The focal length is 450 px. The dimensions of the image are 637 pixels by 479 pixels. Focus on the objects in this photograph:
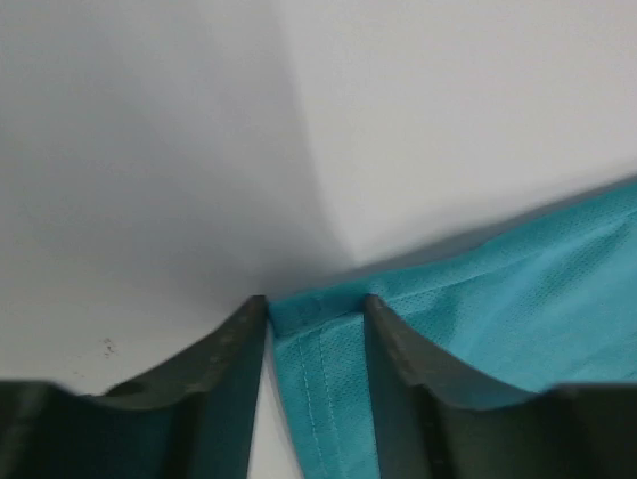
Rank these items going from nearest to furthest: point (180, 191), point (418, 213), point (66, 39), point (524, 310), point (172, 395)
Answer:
point (172, 395)
point (66, 39)
point (180, 191)
point (418, 213)
point (524, 310)

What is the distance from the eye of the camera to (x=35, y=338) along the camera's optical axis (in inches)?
5.32

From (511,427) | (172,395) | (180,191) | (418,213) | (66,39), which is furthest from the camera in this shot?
(418,213)

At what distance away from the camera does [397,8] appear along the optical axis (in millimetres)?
127

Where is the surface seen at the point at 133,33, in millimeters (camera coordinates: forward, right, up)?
(113, -46, 52)

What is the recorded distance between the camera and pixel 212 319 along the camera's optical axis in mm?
148

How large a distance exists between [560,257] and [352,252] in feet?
0.283

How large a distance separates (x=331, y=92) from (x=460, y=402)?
0.316 feet

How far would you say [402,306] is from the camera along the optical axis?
16.1 cm

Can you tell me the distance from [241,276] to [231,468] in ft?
0.219

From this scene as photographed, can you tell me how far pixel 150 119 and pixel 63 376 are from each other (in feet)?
0.290

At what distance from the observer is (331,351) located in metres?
0.161

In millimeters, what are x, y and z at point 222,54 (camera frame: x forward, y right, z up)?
(120, -26, 49)

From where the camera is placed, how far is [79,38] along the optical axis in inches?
4.34

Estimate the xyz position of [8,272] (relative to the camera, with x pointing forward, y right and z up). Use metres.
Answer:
(0.126, -0.089, -0.009)

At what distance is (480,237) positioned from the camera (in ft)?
0.538

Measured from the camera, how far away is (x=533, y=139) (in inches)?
6.08

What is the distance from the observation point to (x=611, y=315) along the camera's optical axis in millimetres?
197

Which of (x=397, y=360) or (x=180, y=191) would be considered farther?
(x=180, y=191)

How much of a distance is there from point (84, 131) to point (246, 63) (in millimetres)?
47

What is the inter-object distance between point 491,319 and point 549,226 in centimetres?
4.3

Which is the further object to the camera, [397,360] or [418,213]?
[418,213]

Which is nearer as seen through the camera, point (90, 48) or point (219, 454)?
point (219, 454)
